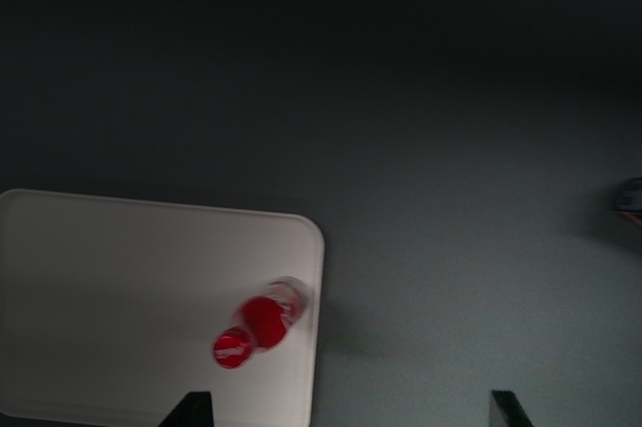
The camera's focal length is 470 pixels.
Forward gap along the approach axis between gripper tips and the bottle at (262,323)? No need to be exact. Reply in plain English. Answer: Close to 246 millimetres.
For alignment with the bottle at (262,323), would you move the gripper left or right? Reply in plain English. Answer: Left, no doubt.
